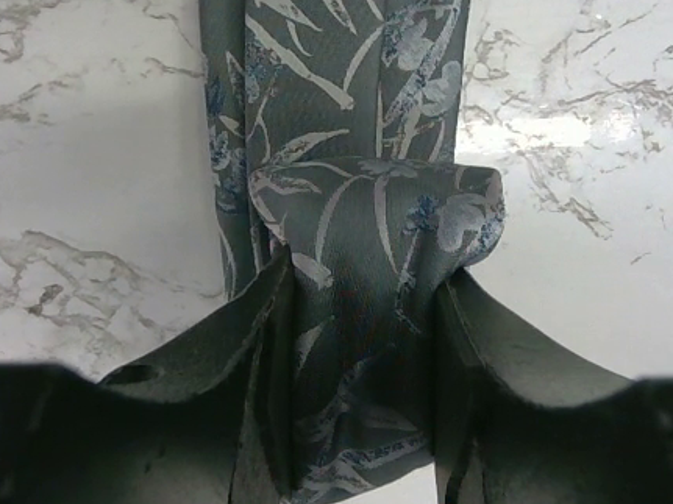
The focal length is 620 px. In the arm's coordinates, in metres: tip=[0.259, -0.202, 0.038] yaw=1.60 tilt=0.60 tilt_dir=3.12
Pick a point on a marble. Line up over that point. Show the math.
Marble: at (664, 95)
Spot straight below the gripper: (366, 256)
Gap right in the picture ≈ 0.087 m
Gap up in the picture ≈ 0.033 m
Picture right, in the arm's axes = (cos(yaw), sin(yaw)) = (cos(1.60), sin(1.60)) = (-0.029, 1.000)
Picture up, in the arm's axes = (-sin(yaw), cos(yaw)) = (-1.000, -0.029)
Move = gap right × picture right + gap up × picture up = 0.087 × (-0.029, 1.000) + 0.033 × (-1.000, -0.029) = (-0.036, 0.086) m
Target = tip + move = (0.259, -0.202) + (-0.036, 0.086) = (0.223, -0.116) m
Distance to move = √((-0.036)² + 0.086²) = 0.093 m
Already lined up (within 0.02 m)? 0.093 ≥ 0.02, so no
